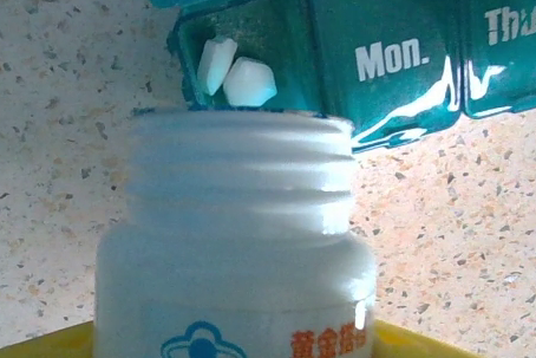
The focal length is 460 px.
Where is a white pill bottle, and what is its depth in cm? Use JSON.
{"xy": [235, 279], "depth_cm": 5.3}
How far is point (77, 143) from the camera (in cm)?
12.2
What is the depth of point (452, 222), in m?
0.139
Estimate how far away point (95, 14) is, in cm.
10.9
